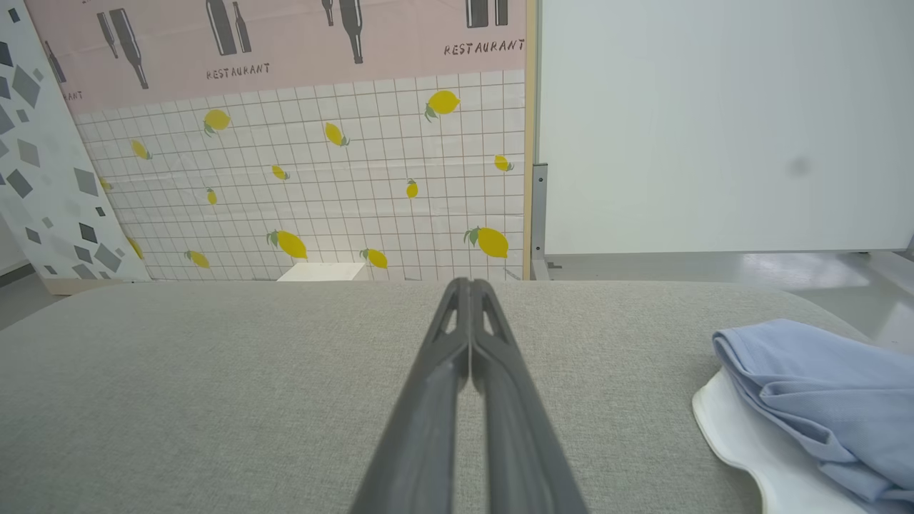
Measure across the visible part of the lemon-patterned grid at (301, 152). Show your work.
Real span ≈ 46.9 cm
Opposite edges: (299, 87), (307, 261)
Apparent span = sqrt((307 - 299)^2 + (261 - 87)^2) = 174 px
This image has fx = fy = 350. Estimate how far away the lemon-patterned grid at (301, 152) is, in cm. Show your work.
Distance = focal length * real span / apparent span = 350 * 46.9 / 174 = 94.3 cm
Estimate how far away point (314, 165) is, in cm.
91.2
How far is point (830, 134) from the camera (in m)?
0.876
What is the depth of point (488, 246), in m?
0.948
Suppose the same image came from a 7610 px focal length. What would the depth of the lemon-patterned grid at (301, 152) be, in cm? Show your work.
Distance = focal length * real span / apparent span = 7610 * 46.9 / 174 = 2051.2 cm
